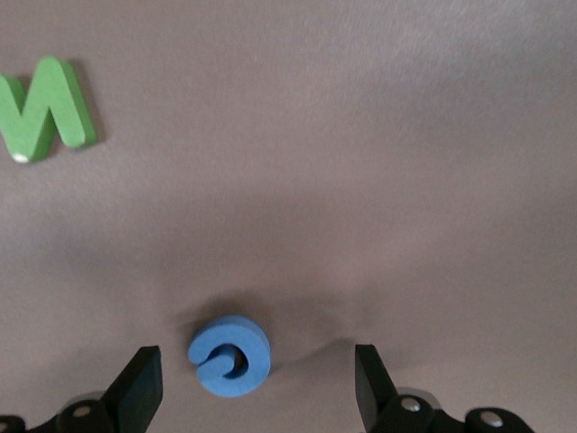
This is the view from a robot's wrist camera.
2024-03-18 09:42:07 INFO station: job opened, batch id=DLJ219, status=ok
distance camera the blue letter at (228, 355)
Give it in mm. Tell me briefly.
Depth: 152 mm.
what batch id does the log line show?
DLJ219
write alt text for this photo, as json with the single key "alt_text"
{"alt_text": "a green zigzag letter and a blue curled shape like a 9 on a plain greyish-brown surface, with two black gripper fingers at the bottom"}
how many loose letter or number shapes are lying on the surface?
two of them
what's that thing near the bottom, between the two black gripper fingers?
it's a blue curled shape that looks like a number 9.
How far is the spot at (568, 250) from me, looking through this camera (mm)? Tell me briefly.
Looks like 151 mm.
